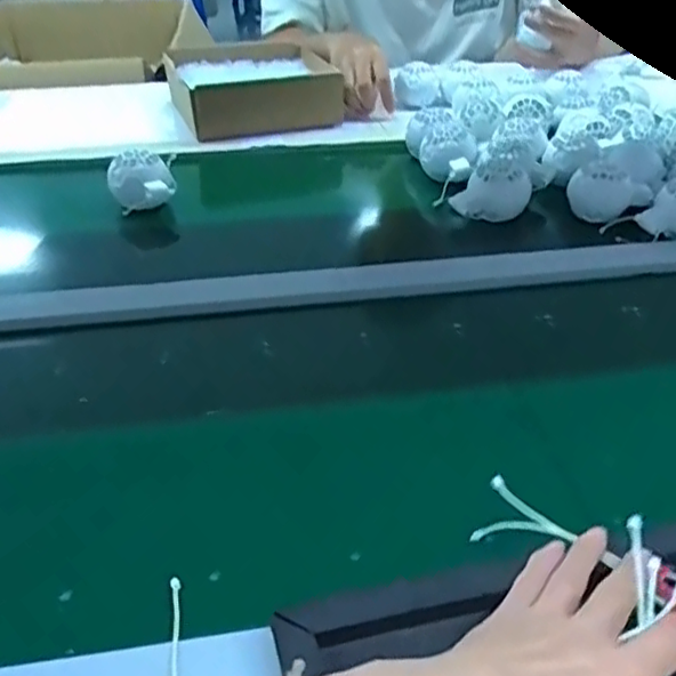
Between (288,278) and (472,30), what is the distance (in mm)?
754

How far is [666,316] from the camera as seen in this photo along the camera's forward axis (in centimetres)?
59.3

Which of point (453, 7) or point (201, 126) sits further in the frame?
point (453, 7)

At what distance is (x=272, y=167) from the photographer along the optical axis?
34.98 inches

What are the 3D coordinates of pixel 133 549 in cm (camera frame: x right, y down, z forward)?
(-22.9, 23.6, 79.9)

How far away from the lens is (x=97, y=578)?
850 mm

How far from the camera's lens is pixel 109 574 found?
822 mm

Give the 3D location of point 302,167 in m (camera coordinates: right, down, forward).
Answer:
(-0.046, -0.218, 0.916)

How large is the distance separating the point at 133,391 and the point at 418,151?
409 mm

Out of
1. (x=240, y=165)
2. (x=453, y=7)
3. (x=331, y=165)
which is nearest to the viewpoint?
(x=240, y=165)

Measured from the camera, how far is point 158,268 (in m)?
0.782

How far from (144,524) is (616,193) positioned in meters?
0.605

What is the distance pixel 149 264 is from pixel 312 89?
0.995 ft

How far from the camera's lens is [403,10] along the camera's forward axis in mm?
1137

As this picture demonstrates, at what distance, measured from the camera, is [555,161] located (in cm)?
77.5

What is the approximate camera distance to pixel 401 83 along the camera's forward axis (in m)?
0.958

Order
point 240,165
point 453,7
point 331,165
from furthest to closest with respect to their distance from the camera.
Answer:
point 453,7
point 331,165
point 240,165

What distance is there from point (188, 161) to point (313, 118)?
18.0cm

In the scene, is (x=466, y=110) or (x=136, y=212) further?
(x=466, y=110)

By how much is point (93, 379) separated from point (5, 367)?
74mm

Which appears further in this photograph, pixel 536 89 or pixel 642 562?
pixel 536 89

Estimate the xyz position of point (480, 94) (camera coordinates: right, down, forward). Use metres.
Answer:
(0.174, -0.298, 0.875)

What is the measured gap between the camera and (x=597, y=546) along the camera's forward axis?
1.156ft
